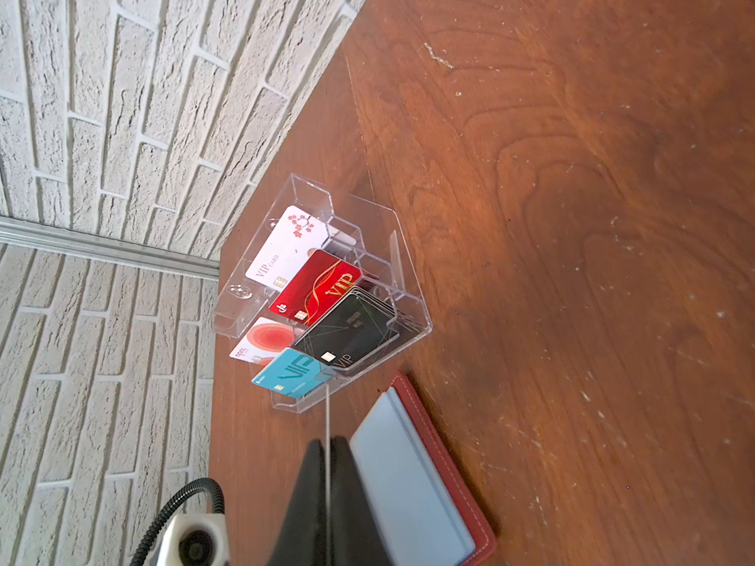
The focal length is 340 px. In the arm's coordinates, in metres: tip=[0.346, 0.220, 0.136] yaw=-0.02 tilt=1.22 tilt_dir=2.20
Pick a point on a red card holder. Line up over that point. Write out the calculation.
Red card holder: at (413, 481)
Spot straight below the gripper: (564, 435)
Offset right in the image ≈ -0.089 m
Offset up in the image ≈ -0.029 m
Image right, in the arm's axes = (cos(yaw), sin(yaw)) = (cos(-0.02), sin(-0.02)) = (1.000, -0.020)
Image up, in the arm's axes = (-sin(yaw), cos(yaw)) = (0.020, 1.000)
Move = offset right · image right + offset up · image up = -0.089 · (1.000, -0.020) + (-0.029) · (0.020, 1.000) = (-0.090, -0.027) m
Goal = tip + move = (0.346, 0.220) + (-0.090, -0.027) = (0.256, 0.193) m
Length of the move = √((-0.090)² + (-0.027)²) = 0.094 m
Already lined up (within 0.02 m)? 0.094 ≥ 0.02, so no
